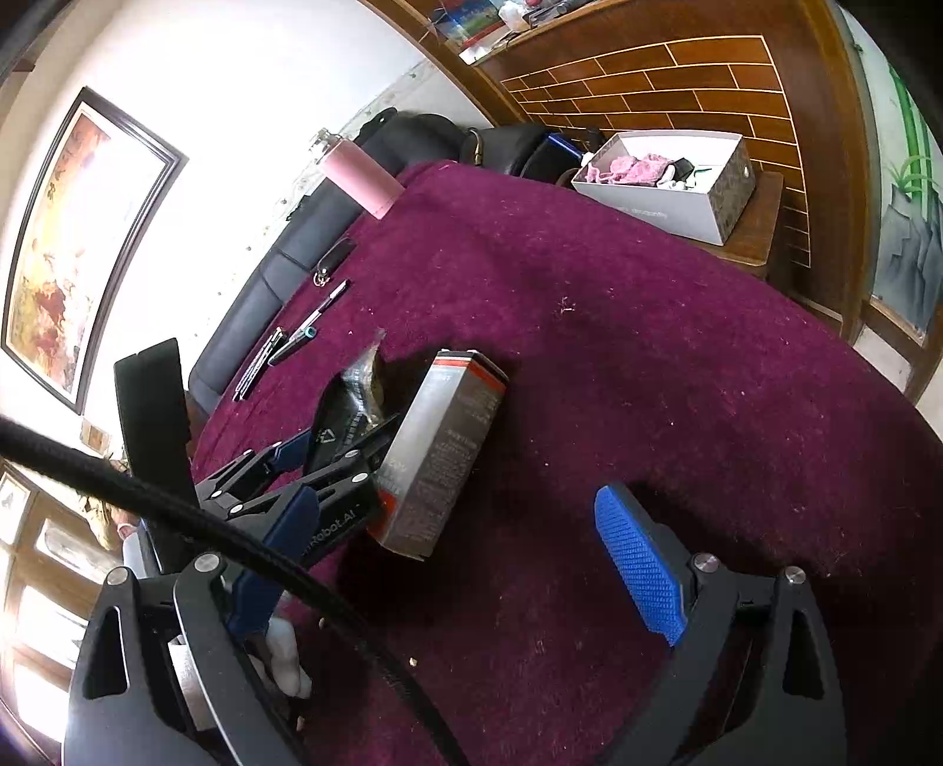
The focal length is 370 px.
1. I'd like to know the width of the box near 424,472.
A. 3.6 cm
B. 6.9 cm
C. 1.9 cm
A.
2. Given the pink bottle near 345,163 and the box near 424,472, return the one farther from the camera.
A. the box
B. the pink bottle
B.
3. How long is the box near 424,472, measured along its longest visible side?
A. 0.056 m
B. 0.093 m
B.
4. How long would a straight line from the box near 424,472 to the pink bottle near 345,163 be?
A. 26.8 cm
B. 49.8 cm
B.
